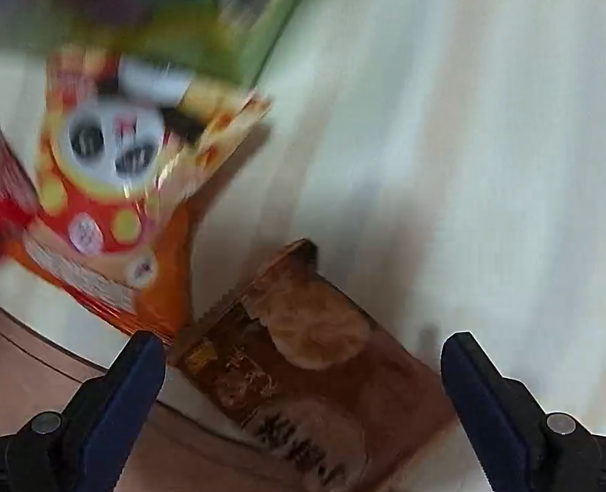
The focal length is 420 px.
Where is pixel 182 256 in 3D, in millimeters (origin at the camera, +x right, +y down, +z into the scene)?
(-45, 4, 151)

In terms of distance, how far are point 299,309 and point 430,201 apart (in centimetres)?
6.3

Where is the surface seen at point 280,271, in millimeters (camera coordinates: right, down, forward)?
(-8, 9, 143)

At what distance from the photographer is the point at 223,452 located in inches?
5.91

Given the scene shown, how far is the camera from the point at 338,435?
135mm

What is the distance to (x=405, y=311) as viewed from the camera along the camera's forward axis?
15.0cm

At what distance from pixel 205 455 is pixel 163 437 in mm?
19

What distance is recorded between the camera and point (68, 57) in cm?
13.5

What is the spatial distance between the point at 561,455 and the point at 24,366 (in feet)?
0.672

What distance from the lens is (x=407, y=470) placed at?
0.471 feet

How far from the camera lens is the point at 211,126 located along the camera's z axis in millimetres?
133

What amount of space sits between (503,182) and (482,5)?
8.9cm

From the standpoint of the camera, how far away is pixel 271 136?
0.159 meters

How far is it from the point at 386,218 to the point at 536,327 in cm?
7.6

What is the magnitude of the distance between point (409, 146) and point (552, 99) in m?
0.077

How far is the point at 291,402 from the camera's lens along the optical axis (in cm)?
13.8

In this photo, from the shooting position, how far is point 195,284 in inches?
6.15

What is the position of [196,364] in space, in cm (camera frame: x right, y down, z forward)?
(-3.7, 4.2, 14.1)
